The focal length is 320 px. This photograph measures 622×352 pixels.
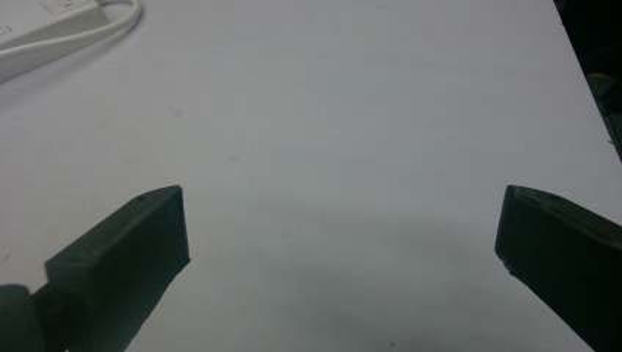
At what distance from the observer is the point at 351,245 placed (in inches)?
5.56

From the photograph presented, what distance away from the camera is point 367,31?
0.247 m

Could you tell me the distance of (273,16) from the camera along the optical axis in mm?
271

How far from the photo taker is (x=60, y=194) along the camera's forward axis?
170 millimetres

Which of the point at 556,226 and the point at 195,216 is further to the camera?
the point at 195,216

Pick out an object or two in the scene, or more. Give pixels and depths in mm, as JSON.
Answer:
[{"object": "power strip", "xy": [44, 34], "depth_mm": 241}]

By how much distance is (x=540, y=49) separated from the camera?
0.727 ft

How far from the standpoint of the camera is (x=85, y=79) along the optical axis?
23.4 cm

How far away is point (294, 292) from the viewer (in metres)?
0.130

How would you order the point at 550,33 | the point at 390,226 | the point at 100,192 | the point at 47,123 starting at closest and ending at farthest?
1. the point at 390,226
2. the point at 100,192
3. the point at 47,123
4. the point at 550,33

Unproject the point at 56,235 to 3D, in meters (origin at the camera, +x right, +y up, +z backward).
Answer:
(-0.124, -0.029, -0.154)

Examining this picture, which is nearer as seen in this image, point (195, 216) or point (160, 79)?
point (195, 216)

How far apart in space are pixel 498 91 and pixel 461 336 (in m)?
0.151

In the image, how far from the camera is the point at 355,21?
0.842 ft

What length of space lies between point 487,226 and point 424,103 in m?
0.085

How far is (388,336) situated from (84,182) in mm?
172

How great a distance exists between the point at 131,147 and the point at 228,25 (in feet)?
0.462

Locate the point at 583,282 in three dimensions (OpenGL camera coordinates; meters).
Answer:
(0.058, -0.023, -0.068)
